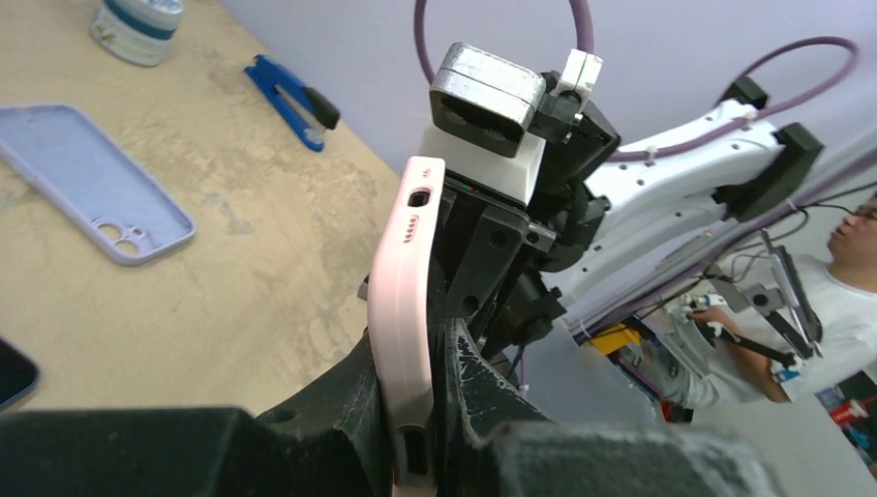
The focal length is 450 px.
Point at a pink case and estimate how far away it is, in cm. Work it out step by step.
Location: (400, 268)
Edge pixels: (369, 320), (426, 322)
Size in the image = sqrt((426 - 369)^2 + (322 - 320)^2) = 57 px
Real size: about 1.2 cm
Depth = focal length * real size / size in the image = 450 * 1.2 / 57 = 9.5 cm
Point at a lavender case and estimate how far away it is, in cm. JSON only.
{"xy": [59, 150], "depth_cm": 34.5}
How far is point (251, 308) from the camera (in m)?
0.392
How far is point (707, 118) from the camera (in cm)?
39.2
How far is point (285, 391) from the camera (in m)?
0.366
